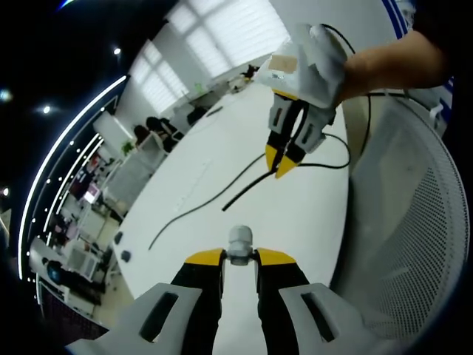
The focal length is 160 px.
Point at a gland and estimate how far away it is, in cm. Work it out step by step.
Pixel: (239, 243)
Edges: (228, 245), (252, 245)
Apparent size = 252 - 228 = 24 px
Actual size: about 1.8 cm
Depth = focal length * actual size / apparent size = 160 * 1.8 / 24 = 12.0 cm
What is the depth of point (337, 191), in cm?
32.3
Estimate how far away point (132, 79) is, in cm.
264.6
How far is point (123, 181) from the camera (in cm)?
109.5
